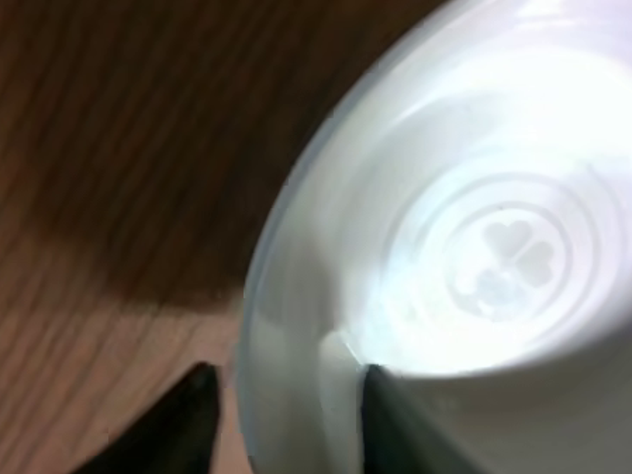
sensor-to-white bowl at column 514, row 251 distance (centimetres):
11
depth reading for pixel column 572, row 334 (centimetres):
12
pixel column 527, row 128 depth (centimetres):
10
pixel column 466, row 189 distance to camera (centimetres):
10
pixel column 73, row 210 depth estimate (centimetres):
10
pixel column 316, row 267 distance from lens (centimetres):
10
